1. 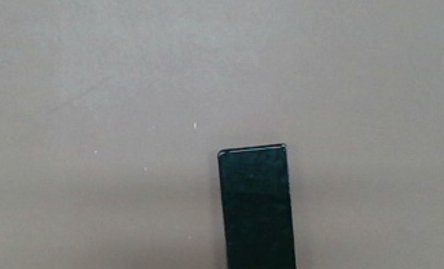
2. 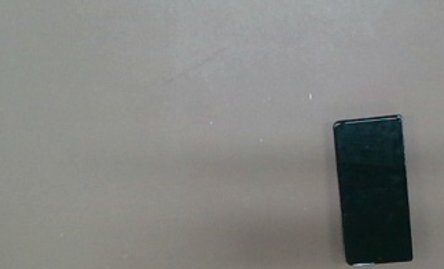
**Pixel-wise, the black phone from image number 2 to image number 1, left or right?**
Left.

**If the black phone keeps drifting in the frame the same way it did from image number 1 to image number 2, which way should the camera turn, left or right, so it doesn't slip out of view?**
Right.

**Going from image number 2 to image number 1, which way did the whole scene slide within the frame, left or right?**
Left.

